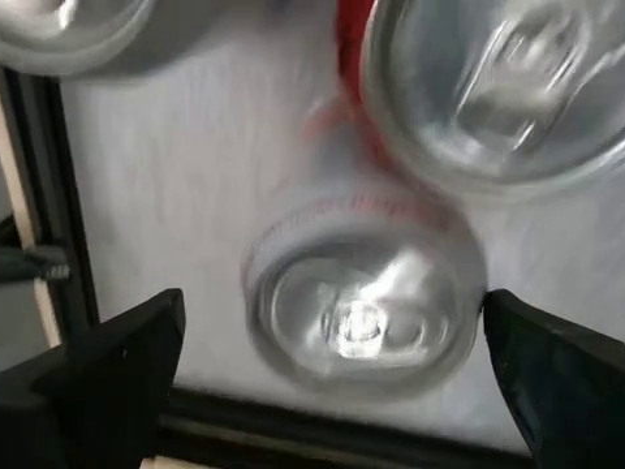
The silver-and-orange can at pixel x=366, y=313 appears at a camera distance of 10.5 centimeters.
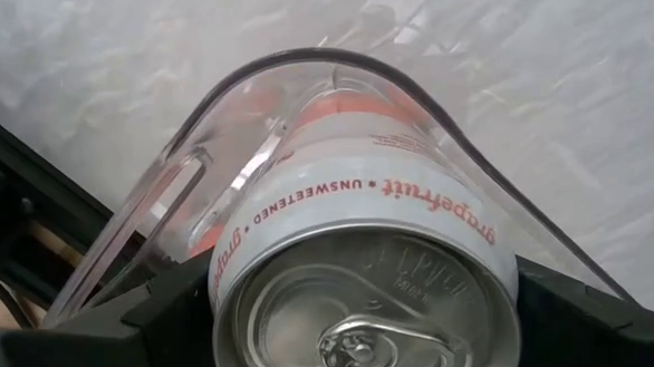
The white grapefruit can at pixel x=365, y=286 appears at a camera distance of 6.9 centimeters.
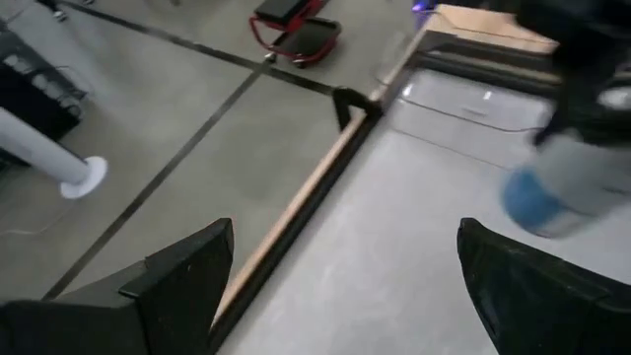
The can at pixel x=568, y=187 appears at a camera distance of 19.9 centimeters.
